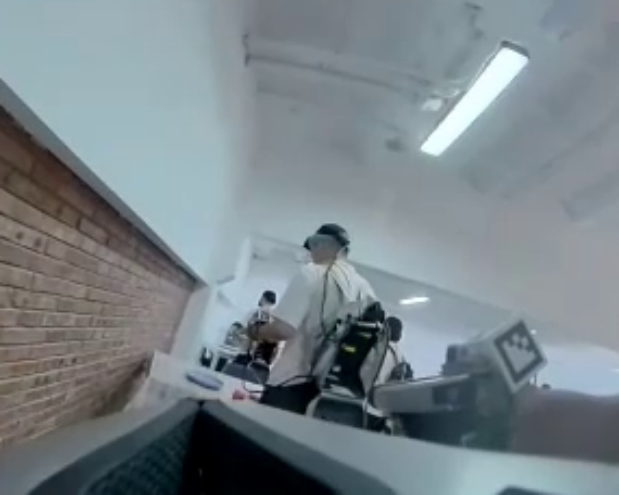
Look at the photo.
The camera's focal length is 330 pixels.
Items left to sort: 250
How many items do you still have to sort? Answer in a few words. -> 250 items left
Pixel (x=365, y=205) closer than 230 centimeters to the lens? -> Nope.
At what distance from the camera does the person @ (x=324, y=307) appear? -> Around 153 centimeters.
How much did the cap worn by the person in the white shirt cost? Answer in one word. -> Unknown
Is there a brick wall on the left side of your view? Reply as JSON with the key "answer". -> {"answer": "yes"}
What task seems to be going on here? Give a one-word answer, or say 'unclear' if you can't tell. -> Unclear
